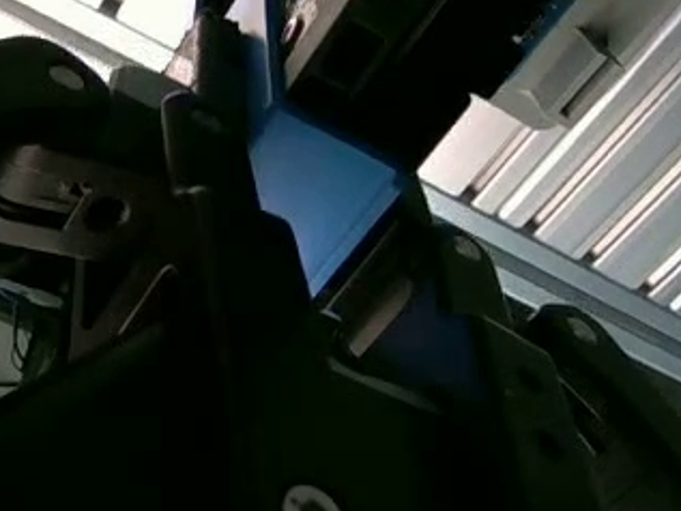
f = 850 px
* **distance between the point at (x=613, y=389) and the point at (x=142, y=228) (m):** 0.065
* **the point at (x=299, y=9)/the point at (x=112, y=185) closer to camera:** point at (x=112, y=185)
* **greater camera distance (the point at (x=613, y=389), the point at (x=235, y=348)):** point at (x=613, y=389)
